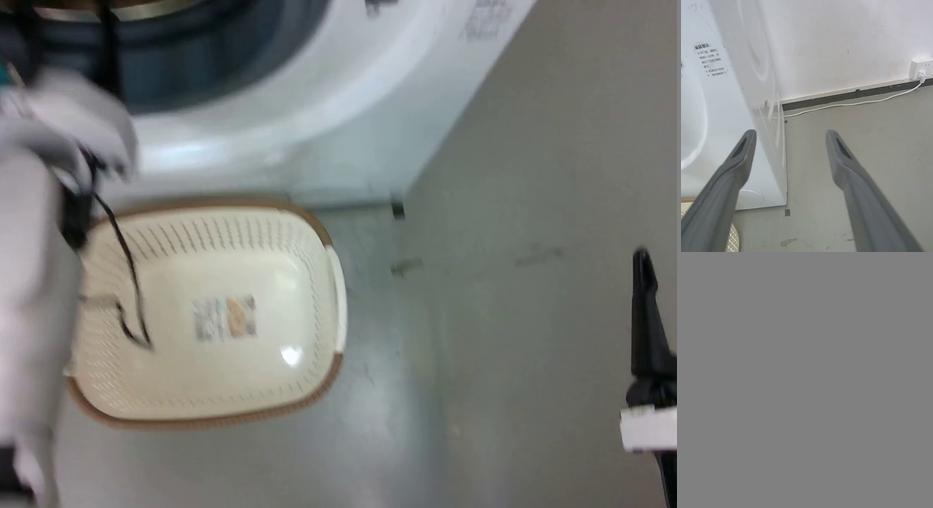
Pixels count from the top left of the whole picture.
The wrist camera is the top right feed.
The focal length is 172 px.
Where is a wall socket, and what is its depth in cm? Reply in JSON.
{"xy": [920, 66], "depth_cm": 78.4}
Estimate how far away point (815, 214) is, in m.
0.511
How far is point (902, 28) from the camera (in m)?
0.705
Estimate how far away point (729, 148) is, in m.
0.356
